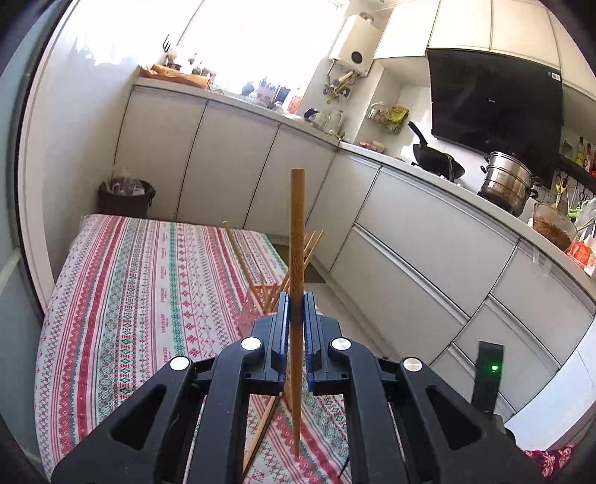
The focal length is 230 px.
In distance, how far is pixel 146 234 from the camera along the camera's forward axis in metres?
0.51

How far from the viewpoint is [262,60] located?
1339mm

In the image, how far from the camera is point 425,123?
51.26 inches

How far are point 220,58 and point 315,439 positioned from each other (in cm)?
200.7

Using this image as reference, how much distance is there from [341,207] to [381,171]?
0.31m

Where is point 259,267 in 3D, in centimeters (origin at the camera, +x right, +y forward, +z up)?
(-10.4, 61.4, -6.3)

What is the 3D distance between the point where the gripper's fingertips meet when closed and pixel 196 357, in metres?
0.28

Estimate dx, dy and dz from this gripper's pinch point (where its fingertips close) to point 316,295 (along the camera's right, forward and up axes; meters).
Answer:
(0.093, 1.031, -0.230)

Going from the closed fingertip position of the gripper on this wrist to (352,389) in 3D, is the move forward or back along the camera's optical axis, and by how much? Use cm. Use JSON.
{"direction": "back", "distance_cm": 7.4}

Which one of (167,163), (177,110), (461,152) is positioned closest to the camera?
(177,110)

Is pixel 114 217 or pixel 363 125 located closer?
pixel 114 217

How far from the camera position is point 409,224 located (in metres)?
0.86

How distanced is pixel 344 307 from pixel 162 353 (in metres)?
1.00

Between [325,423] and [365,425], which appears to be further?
[325,423]

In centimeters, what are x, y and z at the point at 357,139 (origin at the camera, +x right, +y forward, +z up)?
(44.1, 155.4, 78.2)

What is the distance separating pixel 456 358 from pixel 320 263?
2.986 feet

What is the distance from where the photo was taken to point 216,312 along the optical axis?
41.4 cm

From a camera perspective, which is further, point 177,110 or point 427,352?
point 177,110

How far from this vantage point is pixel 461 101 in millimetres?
885

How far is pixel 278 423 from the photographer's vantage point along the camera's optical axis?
254 millimetres

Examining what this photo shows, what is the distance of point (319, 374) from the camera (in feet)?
0.21

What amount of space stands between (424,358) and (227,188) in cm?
121.4

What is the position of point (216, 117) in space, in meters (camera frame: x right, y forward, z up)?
(-0.390, 0.926, 0.605)

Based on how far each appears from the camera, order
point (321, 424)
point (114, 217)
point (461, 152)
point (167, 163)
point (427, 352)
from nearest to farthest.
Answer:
point (321, 424)
point (114, 217)
point (427, 352)
point (167, 163)
point (461, 152)

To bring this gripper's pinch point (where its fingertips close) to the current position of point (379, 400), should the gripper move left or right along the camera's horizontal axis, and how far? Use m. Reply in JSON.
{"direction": "right", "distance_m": 0.023}

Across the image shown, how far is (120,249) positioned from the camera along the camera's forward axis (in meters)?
0.42

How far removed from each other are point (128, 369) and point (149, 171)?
990 millimetres
